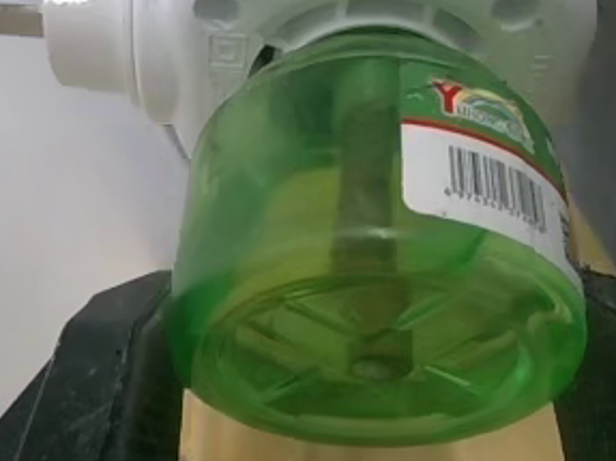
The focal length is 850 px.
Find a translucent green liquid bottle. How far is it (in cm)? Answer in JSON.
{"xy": [376, 281], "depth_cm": 7.3}
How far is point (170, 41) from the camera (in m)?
0.108
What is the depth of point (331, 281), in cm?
7.4
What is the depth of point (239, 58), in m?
0.102
